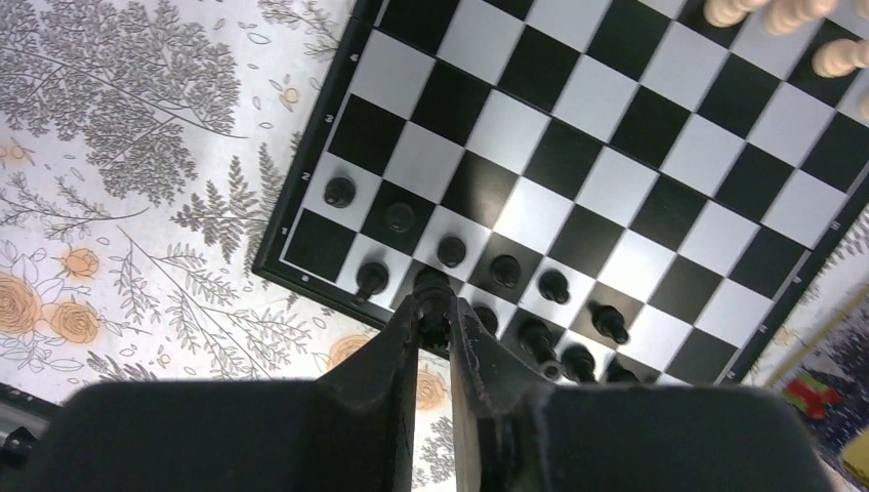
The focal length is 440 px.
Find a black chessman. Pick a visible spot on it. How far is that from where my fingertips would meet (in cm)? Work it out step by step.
Where the fingertips would meet: at (436, 305), depth ≈ 14.9 cm
Black chessman: at (535, 335), depth ≈ 24.2 cm
Forward = object depth - fingertip depth = 24.2 - 14.9 = 9.3 cm
Right of the fingertips ≈ 5.4 cm
Down from the fingertips ≈ 2.8 cm
Total distance = sqrt(forward^2 + right^2 + down^2) = sqrt(9.3^2 + 5.4^2 + 2.8^2) = 11.1 cm
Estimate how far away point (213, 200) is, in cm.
24.7
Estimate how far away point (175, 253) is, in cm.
25.5
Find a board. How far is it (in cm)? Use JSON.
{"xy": [623, 140], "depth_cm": 22.1}
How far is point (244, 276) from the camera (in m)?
0.258
